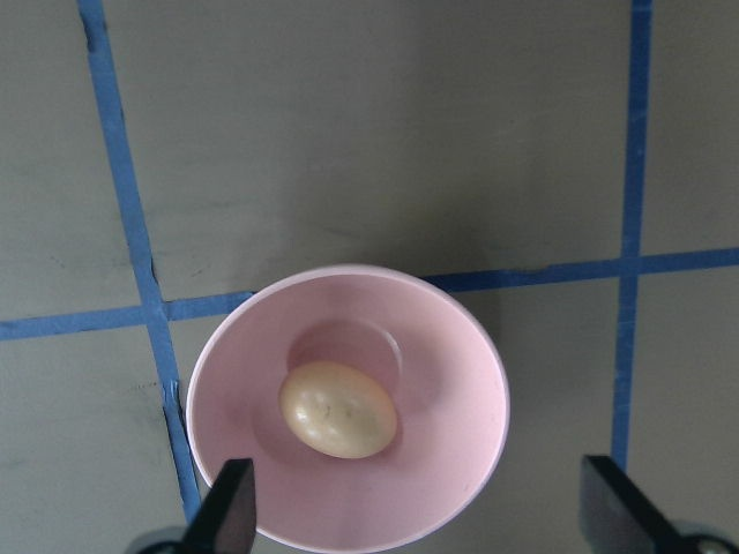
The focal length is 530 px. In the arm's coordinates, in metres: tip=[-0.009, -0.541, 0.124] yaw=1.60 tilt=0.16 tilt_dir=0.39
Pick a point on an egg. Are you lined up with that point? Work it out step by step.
Egg: pixel (335, 406)
Where the gripper would land: (384, 338)
Error right in the picture: about -0.025 m
Error up in the picture: about -0.022 m
Picture right, in the arm's axes = (cos(yaw), sin(yaw)) = (cos(1.60), sin(1.60)) = (-0.029, 1.000)
Picture up, in the arm's axes = (-sin(yaw), cos(yaw)) = (-1.000, -0.029)
Move = error right * picture right + error up * picture up = -0.025 * (-0.029, 1.000) + (-0.022) * (-1.000, -0.029) = (0.023, -0.024) m
Target = tip + move = (-0.009, -0.541) + (0.023, -0.024) = (0.014, -0.565) m
Length of the move = sqrt(0.023^2 + (-0.024)^2) = 0.033 m
Lined up (within 0.02 m)? 0.033 >= 0.02, so no
